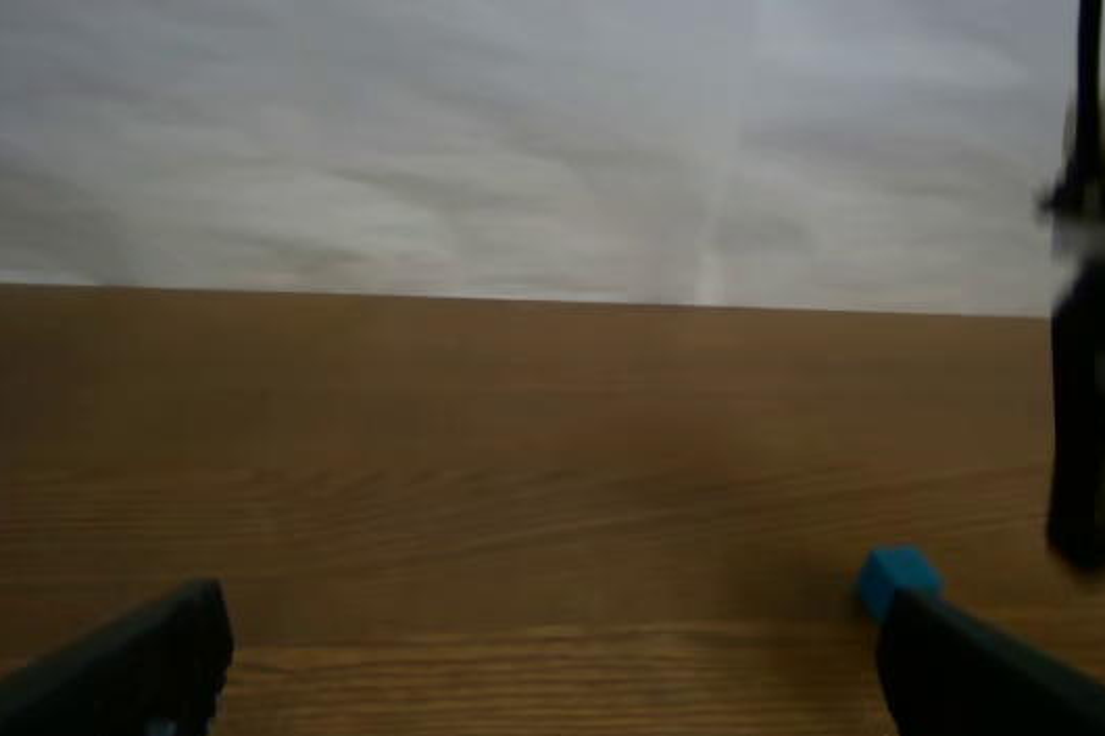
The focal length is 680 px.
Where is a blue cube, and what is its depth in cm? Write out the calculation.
Location: (897, 570)
Endpoints: (859, 594), (927, 561)
Size in the image = √((927 - 859)² + (594 - 561)²) = 76 px
Physical size ≈ 3.7 cm
Distance from the camera = focal length × physical size / size in the image = 680 × 3.7 / 76 = 33.1 cm
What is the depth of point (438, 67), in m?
0.538
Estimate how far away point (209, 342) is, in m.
0.517
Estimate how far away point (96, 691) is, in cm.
7.3
